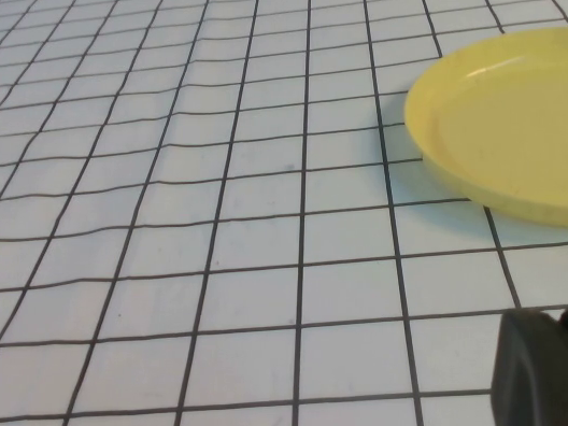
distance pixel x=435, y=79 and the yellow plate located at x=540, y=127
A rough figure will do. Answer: 0.07 metres
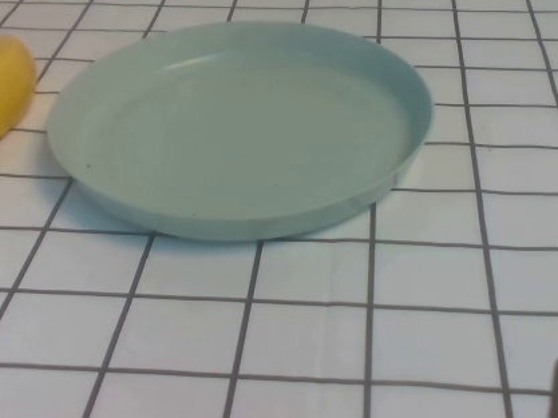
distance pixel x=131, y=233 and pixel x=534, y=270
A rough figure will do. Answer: 0.18 metres
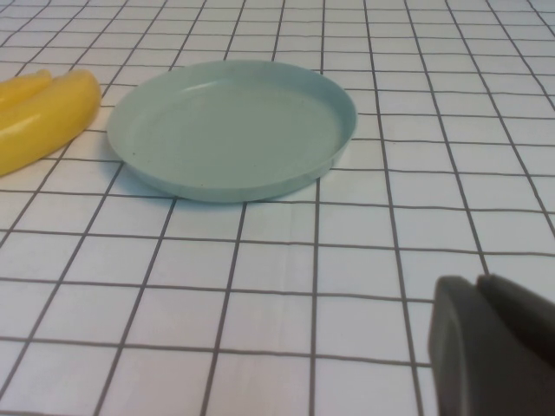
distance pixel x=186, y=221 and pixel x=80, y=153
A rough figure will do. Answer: 0.12 metres
